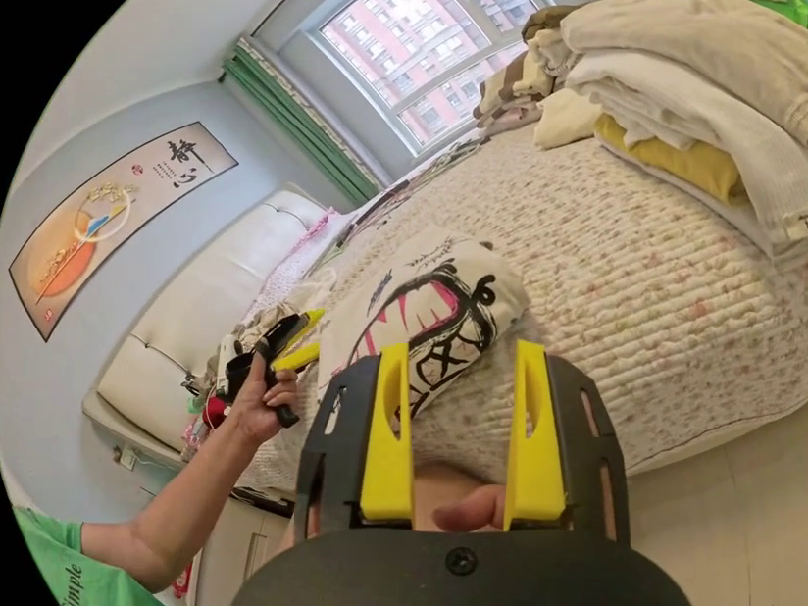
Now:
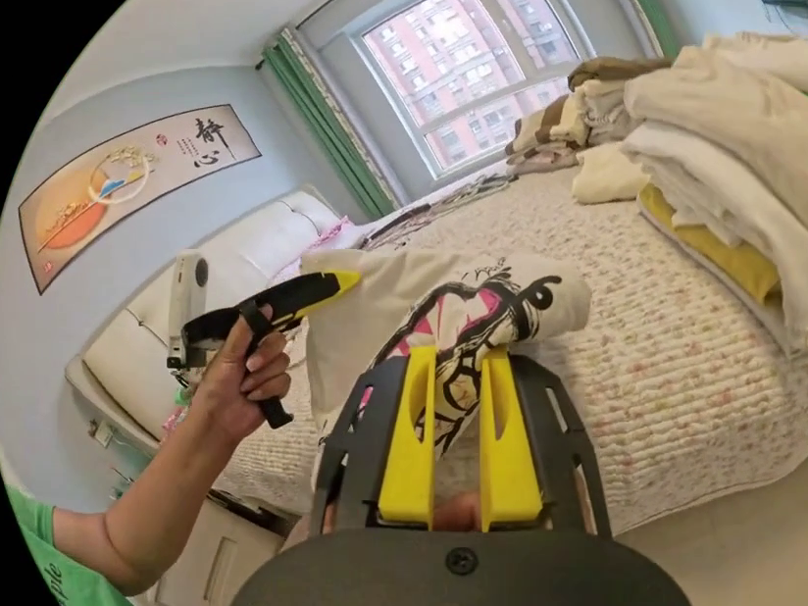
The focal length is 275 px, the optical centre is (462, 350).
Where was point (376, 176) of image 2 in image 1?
[355, 162]
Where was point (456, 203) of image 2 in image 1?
[432, 174]
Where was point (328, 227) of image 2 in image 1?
[315, 220]
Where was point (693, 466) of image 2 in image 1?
[680, 395]
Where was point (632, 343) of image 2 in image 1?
[587, 265]
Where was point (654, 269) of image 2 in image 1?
[610, 192]
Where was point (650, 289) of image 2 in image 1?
[605, 211]
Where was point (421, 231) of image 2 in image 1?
[400, 207]
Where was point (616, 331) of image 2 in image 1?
[570, 257]
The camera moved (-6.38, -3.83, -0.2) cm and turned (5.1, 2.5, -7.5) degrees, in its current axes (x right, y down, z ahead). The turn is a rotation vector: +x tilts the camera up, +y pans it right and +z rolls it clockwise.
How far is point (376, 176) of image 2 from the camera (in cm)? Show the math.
In image 1: (355, 162)
Lens distortion: too large to triangulate
Depth by eye ≈ 252.4 cm
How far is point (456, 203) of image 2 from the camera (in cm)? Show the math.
In image 1: (432, 174)
Lens distortion: too large to triangulate
Depth by eye ≈ 122.5 cm
